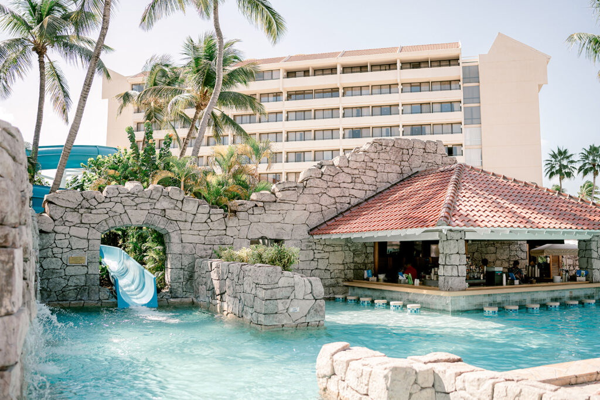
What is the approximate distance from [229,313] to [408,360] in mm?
7083

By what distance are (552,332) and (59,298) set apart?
40.7 feet

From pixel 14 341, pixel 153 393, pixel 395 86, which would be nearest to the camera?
pixel 14 341

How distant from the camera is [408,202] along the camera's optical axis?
1479cm

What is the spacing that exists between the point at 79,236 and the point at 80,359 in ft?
21.8

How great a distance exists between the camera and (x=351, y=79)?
151 feet

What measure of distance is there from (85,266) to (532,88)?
4388cm

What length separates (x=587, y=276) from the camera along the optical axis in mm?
15109

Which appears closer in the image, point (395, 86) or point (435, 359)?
point (435, 359)

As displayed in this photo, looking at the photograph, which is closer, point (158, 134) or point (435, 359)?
point (435, 359)

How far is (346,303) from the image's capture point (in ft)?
50.0

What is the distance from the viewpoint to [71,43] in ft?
64.7

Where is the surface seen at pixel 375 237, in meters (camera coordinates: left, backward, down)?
(-2.42, -15.12, 1.20)

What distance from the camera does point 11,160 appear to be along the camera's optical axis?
3834 millimetres

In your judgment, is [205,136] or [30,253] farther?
[205,136]

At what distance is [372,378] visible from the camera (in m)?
4.91

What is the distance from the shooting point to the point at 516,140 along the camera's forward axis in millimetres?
44688

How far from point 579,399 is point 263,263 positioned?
8655mm

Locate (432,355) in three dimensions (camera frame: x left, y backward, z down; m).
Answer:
(-1.49, -5.31, 1.76)

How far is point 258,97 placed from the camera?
48.8 meters

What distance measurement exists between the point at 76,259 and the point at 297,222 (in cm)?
694

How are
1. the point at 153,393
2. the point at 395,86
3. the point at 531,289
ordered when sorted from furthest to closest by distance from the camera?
the point at 395,86, the point at 531,289, the point at 153,393

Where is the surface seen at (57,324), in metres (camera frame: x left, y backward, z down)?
(5.25, -10.21, 2.71)
